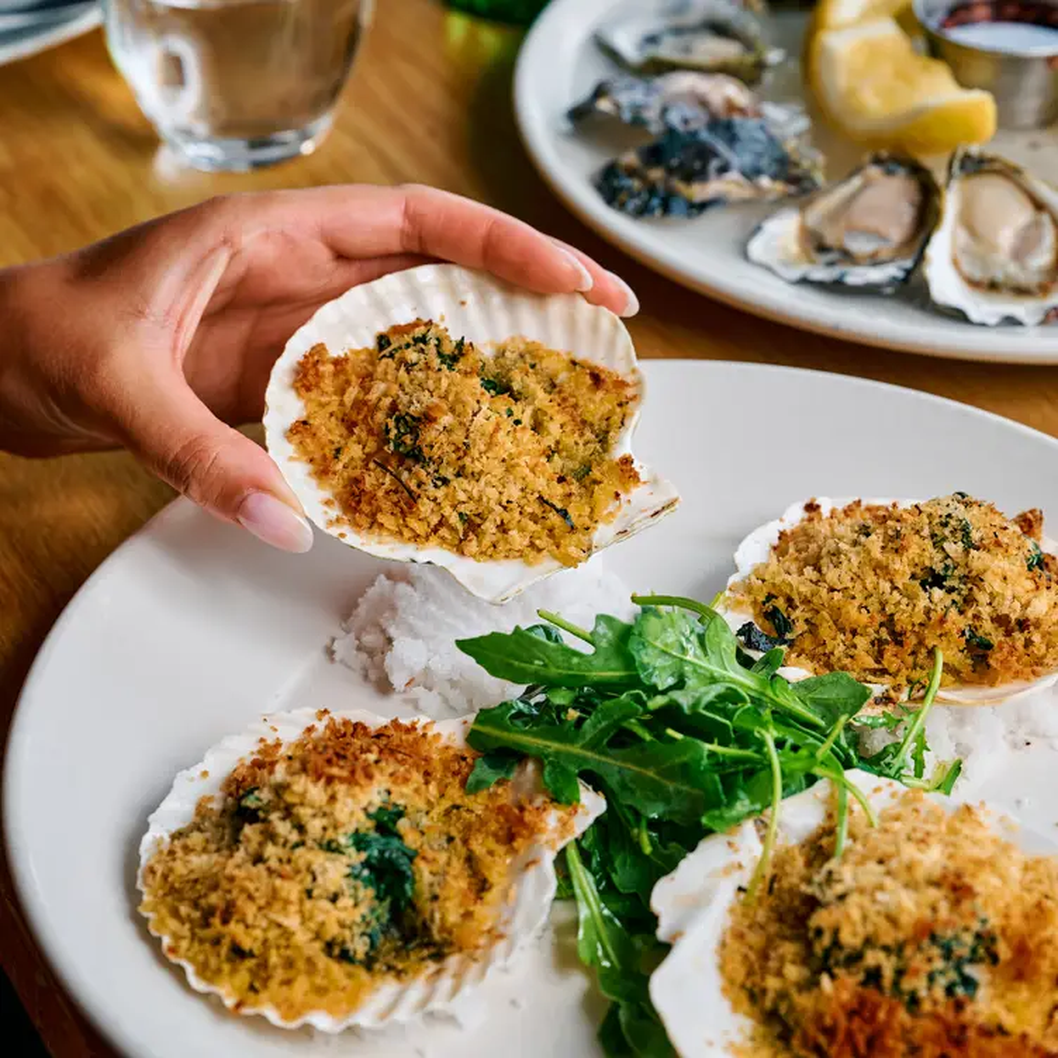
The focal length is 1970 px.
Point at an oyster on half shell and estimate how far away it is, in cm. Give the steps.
Position in the image: (683, 104)
Edges: (576, 104), (806, 116)
Size in the image = sqrt((806 - 576)**2 + (116 - 104)**2) = 230 px
True size ~ 8.4 cm
Distance = focal length * true size / size in the image = 1970 * 8.4 / 230 = 71.9 cm
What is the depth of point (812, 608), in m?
0.526
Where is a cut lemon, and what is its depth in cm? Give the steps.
Position in the image: (895, 92)
Edges: (812, 52), (991, 137)
Size in the image = sqrt((991 - 812)**2 + (137 - 52)**2) = 198 px
True size ~ 7.1 cm
Distance = focal length * true size / size in the image = 1970 * 7.1 / 198 = 70.6 cm
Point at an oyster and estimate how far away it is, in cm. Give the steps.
Position in the image: (708, 169)
Edges: (595, 186), (812, 158)
Size in the image = sqrt((812 - 595)**2 + (186 - 158)**2) = 219 px
True size ~ 7.6 cm
Distance = focal length * true size / size in the image = 1970 * 7.6 / 219 = 68.4 cm
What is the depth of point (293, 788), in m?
0.469
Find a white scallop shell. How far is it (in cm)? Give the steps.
Position in the image: (390, 992)
Edges: (162, 802), (533, 937)
Size in the image = sqrt((533 - 162)**2 + (937 - 802)**2) = 395 px
True size ~ 9.3 cm
Distance = focal length * true size / size in the image = 1970 * 9.3 / 395 = 46.4 cm
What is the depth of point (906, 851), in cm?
45.3
